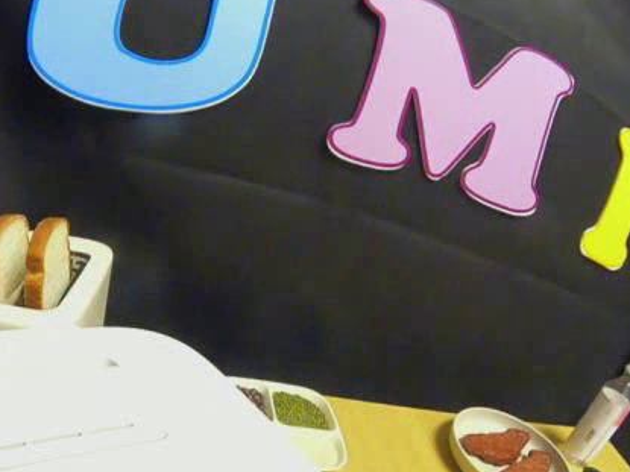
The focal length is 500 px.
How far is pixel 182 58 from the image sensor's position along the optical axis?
527mm

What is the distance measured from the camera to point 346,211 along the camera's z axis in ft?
2.028

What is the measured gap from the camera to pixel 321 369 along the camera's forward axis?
65.8 cm

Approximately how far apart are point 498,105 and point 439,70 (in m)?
0.099

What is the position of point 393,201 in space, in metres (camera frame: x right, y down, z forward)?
(0.104, -0.054, 0.631)

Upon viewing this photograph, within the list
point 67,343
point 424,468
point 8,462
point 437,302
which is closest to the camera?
point 8,462

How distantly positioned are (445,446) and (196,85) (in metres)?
0.590

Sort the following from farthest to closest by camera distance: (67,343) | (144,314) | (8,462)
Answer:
(144,314), (67,343), (8,462)

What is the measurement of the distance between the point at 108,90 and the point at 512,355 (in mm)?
723

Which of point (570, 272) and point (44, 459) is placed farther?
point (570, 272)

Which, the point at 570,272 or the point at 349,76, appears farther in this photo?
the point at 570,272

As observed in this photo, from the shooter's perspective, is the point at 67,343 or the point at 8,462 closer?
the point at 8,462

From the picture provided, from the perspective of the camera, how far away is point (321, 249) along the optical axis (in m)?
0.620

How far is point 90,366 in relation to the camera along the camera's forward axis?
0.231 meters

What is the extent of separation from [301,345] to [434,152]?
34.7 centimetres

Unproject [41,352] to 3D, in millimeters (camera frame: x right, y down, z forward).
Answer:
(-150, 70, 230)

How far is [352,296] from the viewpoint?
0.645 m

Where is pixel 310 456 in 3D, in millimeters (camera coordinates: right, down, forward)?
(5, 253, 455)

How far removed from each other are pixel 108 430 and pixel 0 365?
0.262 ft

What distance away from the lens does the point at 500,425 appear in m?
0.636

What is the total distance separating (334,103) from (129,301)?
0.380 m

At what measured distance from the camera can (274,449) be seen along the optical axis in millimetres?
210

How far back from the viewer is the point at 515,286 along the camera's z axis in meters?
0.710
